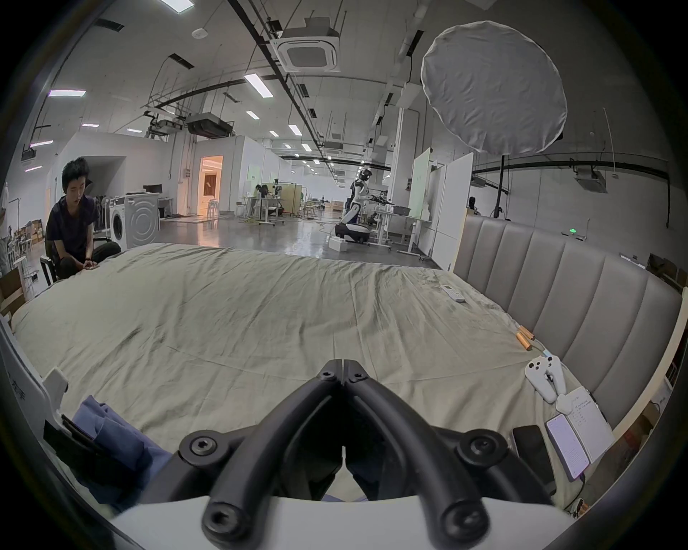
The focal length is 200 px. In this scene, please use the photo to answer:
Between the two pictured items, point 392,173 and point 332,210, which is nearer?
point 392,173

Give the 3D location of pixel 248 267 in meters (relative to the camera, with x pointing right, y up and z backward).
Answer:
(-0.389, 0.031, -0.769)

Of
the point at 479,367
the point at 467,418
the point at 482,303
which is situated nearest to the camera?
the point at 467,418

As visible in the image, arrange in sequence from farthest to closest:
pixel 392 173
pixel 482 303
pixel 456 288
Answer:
pixel 392 173 → pixel 456 288 → pixel 482 303

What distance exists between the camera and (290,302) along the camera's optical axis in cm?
55.8

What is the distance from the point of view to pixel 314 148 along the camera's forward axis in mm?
6686

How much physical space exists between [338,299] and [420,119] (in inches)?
264.71

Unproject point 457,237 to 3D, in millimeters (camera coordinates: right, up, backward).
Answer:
(1519, 507, -2436)

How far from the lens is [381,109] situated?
5011mm

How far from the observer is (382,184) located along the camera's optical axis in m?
6.679

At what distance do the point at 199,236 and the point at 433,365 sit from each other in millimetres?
4651

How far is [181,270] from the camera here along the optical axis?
0.641 m

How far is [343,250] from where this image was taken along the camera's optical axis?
331.4 centimetres

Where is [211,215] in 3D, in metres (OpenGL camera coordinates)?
(-4.255, 1.919, -5.438)

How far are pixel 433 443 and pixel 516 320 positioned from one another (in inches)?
31.77

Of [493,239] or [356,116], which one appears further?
[356,116]

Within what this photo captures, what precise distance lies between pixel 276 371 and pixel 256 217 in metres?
6.571

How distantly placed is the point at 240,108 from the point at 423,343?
8296 mm

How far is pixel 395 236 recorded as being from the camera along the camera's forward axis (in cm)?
534.3

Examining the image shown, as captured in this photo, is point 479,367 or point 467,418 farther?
point 479,367

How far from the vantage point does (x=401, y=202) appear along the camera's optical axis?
5.440 meters

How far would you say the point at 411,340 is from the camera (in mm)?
456

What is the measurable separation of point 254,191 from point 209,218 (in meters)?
1.920
